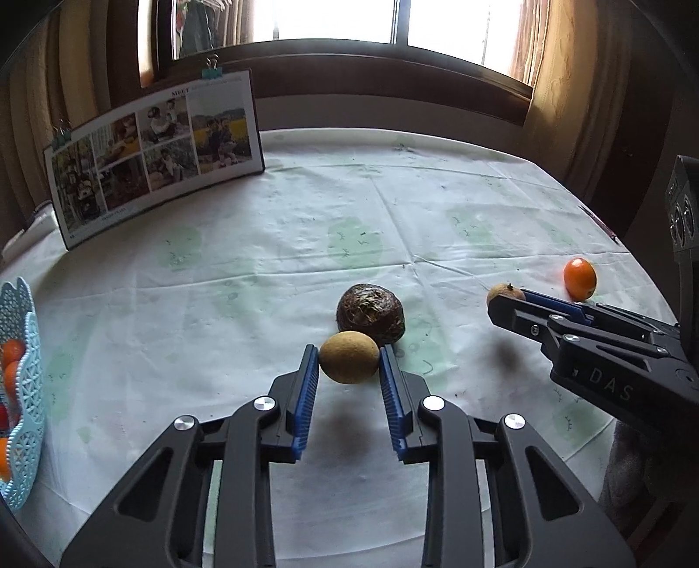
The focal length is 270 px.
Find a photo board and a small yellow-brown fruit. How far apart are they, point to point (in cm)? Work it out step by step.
Photo board: at (153, 153), depth ≈ 22.3 cm
Small yellow-brown fruit: at (348, 362), depth ≈ 11.3 cm
Offset across the image ≈ 29.4 cm
Depth offset = 22.3 - 11.3 = 11.0 cm
Total distance = √(offset across the image² + depth offset²) = √(29.4² + 11.0²) = 31.4 cm
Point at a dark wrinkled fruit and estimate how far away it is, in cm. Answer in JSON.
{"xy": [370, 314], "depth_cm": 14.1}
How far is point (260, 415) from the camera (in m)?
0.069
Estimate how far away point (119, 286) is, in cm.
16.8
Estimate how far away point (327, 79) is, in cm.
52.4
